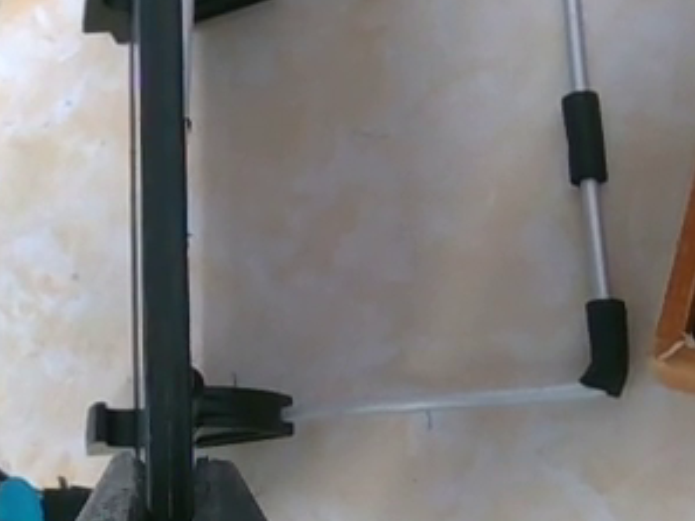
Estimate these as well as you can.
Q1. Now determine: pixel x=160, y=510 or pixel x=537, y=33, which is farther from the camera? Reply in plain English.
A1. Between pixel x=160, y=510 and pixel x=537, y=33, the more distant from the lens is pixel x=537, y=33.

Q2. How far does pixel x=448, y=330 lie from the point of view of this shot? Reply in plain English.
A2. From the lens, pixel x=448, y=330 is about 31.4 centimeters away.

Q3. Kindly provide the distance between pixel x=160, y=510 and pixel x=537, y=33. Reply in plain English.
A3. Measured point to point, pixel x=160, y=510 and pixel x=537, y=33 are 24.7 centimeters apart.

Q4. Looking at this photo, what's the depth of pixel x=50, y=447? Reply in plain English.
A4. The camera's distance to pixel x=50, y=447 comes out to 35.9 centimeters.

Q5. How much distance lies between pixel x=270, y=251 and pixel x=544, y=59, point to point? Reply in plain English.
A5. The distance separating pixel x=270, y=251 and pixel x=544, y=59 is roughly 10.5 centimeters.

